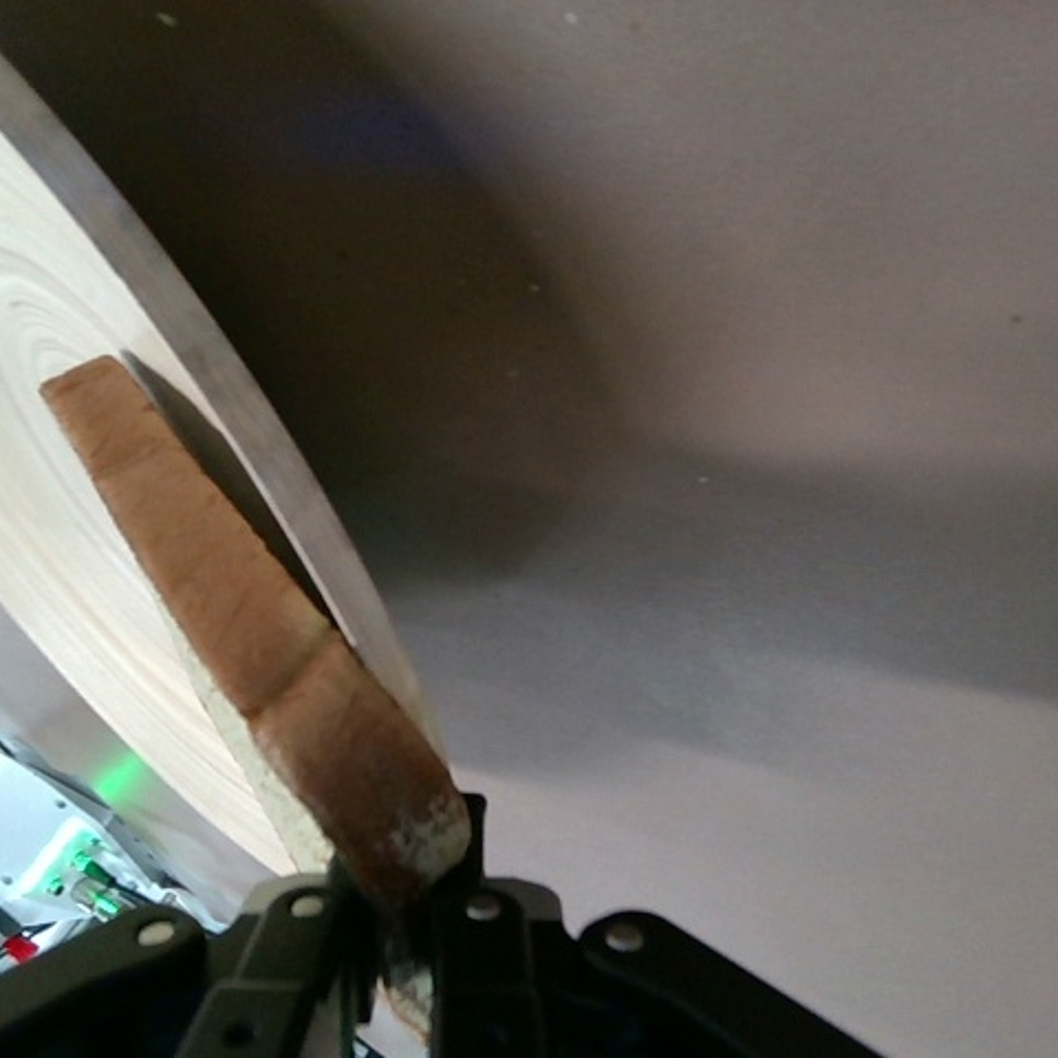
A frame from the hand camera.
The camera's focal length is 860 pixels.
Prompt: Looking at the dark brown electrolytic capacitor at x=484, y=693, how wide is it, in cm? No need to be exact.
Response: I don't see a dark brown electrolytic capacitor.

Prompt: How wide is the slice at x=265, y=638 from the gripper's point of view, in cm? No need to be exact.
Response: It's about 2 cm across.

